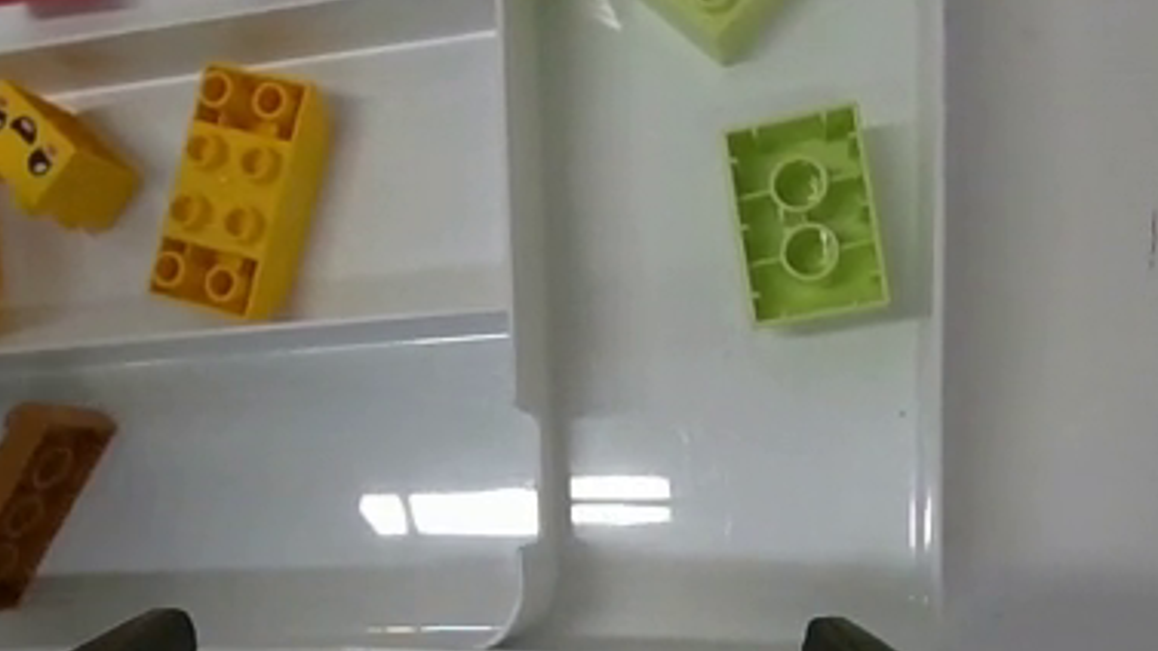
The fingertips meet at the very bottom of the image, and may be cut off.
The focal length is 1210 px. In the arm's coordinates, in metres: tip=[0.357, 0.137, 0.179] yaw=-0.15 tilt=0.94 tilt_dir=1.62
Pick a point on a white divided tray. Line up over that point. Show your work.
White divided tray: pixel (729, 584)
Where the gripper would land: (692, 593)
Gap right in the image ≈ 0.009 m
Gap up in the image ≈ 0.002 m
Image right, in the arm's axes = (cos(yaw), sin(yaw)) = (cos(-0.15), sin(-0.15)) = (0.989, -0.149)
Image up, in the arm's axes = (-sin(yaw), cos(yaw)) = (0.149, 0.989)
Move = gap right × image right + gap up × image up = 0.009 × (0.989, -0.149) + 0.002 × (0.149, 0.989) = (0.009, 0.001) m
New position = tip + move = (0.357, 0.137) + (0.009, 0.001) = (0.366, 0.138) m
Length of the move = √(0.009² + 0.001²) = 0.009 m
Lined up already (within 0.02 m)? 0.009 < 0.02, so yes
